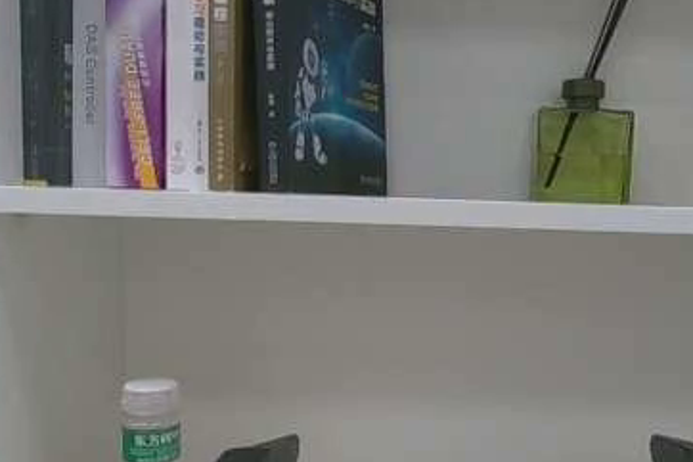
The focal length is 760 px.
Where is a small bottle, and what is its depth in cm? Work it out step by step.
Location: (584, 142)
Endpoints: (537, 137), (633, 142)
Span in pixels = √((633 - 537)² + (142 - 137)²) = 96 px
Actual span ≈ 9.0 cm
Depth = focal length × actual span / span in pixels = 760 × 9.0 / 96 = 71.2 cm
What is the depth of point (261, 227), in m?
0.723
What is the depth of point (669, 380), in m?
0.771
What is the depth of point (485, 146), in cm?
74.0
